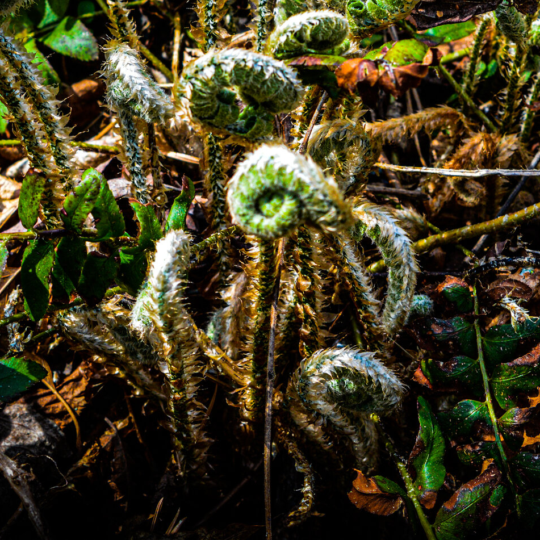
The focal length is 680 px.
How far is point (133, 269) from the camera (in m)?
0.212
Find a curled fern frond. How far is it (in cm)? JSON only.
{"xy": [393, 260], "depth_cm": 19.0}
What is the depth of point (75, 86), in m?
0.335
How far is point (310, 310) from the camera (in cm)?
21.8
